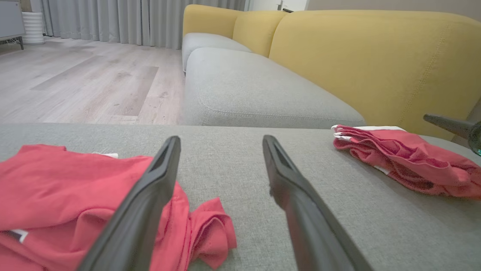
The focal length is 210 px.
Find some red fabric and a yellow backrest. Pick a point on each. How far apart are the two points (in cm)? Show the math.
Red fabric: at (430, 169), depth ~ 22.7 cm
Yellow backrest: at (403, 62), depth ~ 61.8 cm
Gap across the image ~ 40.1 cm
Depth gap = 61.8 - 22.7 = 39.1 cm
Distance = sqrt(gap across the image**2 + depth gap**2) = sqrt(40.1**2 + 39.1**2) = 56.0 cm
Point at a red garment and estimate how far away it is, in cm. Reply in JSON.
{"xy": [51, 193], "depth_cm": 14.2}
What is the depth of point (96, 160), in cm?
18.6
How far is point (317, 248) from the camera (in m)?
0.060
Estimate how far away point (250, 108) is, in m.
0.572
